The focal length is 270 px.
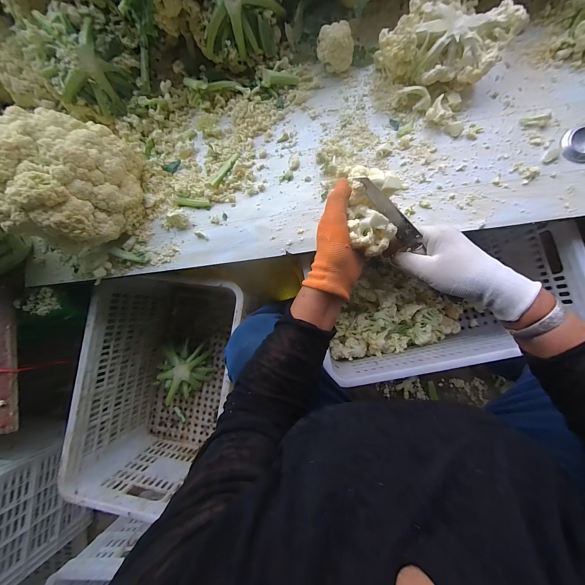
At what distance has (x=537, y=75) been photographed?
482mm

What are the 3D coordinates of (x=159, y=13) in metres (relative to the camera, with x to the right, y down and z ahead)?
(-0.223, -0.470, 0.458)

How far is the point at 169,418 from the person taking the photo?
0.807m

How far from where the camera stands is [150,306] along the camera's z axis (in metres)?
0.774

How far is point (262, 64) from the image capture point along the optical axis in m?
0.530

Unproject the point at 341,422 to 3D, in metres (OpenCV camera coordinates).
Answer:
(0.051, 0.135, 0.281)

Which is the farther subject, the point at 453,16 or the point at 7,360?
the point at 7,360

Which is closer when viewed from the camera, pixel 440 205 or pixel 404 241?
pixel 404 241

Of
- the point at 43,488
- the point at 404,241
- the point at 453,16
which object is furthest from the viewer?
the point at 43,488

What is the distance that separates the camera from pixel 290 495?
0.659 feet

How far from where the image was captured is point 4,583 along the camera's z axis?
0.561m

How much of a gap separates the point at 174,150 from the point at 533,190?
26.41 inches

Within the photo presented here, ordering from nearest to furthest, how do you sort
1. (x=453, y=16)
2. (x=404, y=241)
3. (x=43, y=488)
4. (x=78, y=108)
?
(x=404, y=241) → (x=453, y=16) → (x=78, y=108) → (x=43, y=488)

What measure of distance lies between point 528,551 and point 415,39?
0.627 metres

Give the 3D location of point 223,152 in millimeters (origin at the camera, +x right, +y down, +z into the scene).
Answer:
(-137, -278, 540)

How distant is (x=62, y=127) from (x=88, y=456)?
0.657m

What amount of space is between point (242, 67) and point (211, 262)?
0.389 m

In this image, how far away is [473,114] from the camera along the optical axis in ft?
1.612

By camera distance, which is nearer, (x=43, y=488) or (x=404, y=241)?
(x=404, y=241)

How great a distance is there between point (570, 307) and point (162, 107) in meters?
0.894

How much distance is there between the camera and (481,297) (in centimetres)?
28.7

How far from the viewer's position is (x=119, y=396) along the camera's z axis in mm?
693

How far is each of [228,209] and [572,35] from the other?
0.661 metres
